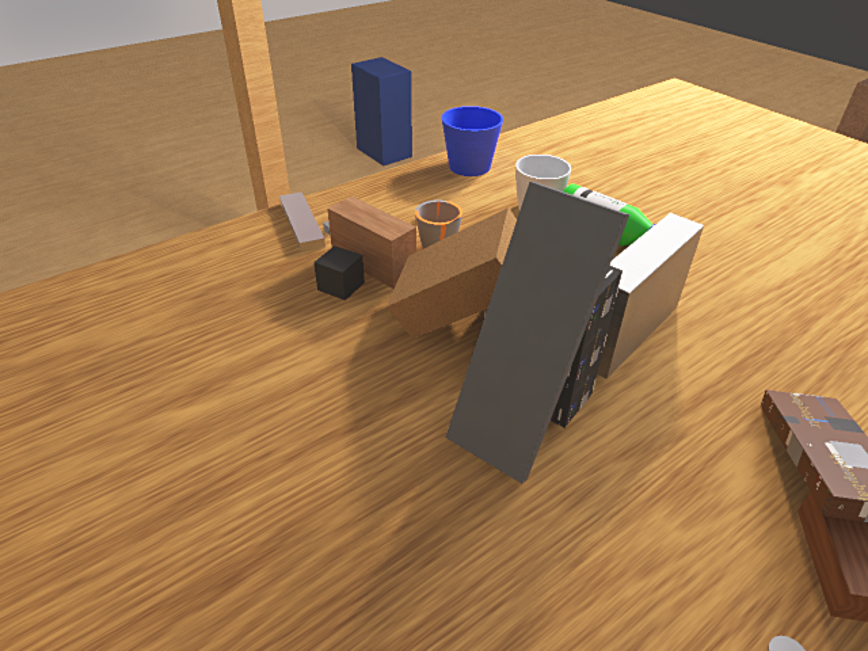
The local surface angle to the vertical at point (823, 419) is 74 deg.
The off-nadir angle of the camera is 50 deg.
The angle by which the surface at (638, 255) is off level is 0 deg.
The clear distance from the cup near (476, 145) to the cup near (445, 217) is 0.165m.
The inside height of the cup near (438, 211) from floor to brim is 0.046m.
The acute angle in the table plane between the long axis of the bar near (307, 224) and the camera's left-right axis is 68 deg.
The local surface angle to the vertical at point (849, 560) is 90 deg.
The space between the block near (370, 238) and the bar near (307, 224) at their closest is 0.019m.
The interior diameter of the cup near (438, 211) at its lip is 0.050m.
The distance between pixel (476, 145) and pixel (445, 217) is 0.178m.
